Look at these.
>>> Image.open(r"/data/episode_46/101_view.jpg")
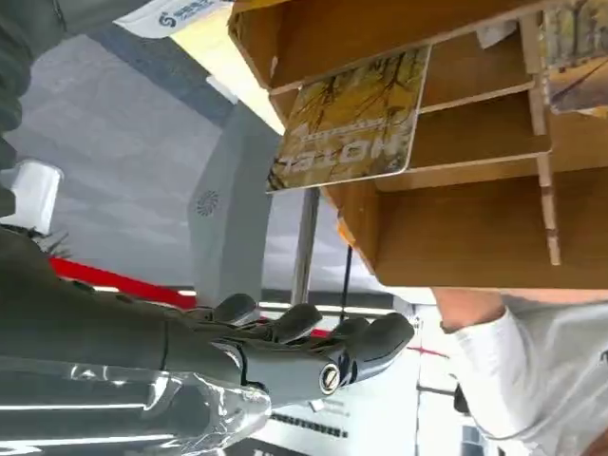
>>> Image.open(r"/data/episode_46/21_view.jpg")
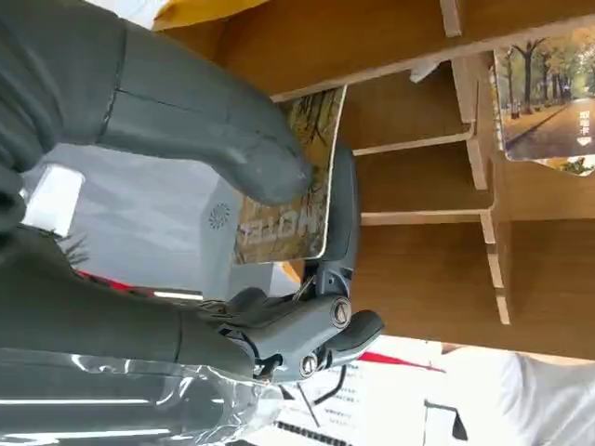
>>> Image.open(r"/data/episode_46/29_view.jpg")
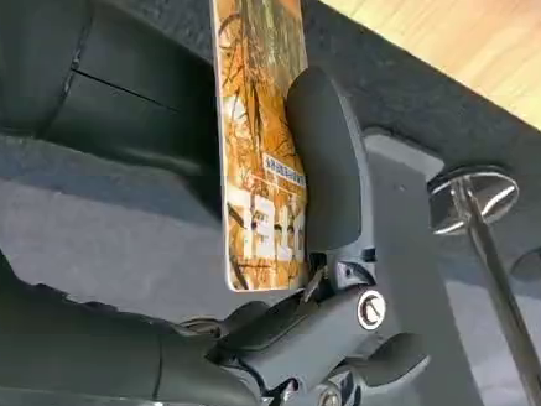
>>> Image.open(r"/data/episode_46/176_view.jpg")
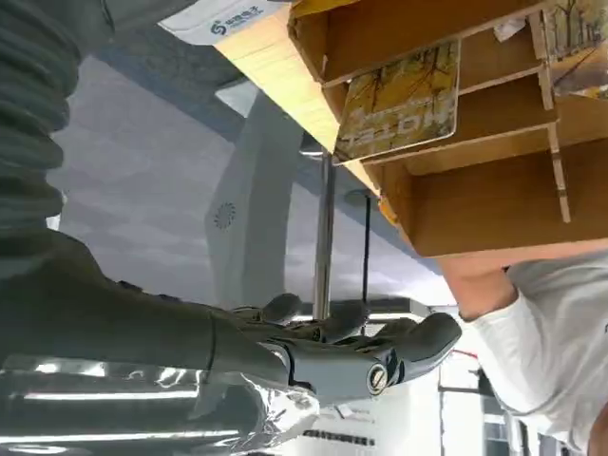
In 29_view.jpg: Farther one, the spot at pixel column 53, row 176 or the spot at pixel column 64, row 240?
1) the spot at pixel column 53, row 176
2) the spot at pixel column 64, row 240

2) the spot at pixel column 64, row 240

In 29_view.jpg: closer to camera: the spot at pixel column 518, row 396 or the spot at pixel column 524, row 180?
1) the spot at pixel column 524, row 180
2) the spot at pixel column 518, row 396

1) the spot at pixel column 524, row 180

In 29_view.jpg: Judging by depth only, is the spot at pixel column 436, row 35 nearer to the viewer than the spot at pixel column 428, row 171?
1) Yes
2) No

1) Yes

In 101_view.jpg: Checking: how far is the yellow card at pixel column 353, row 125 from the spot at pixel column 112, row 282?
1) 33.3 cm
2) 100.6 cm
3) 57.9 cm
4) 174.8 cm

2) 100.6 cm

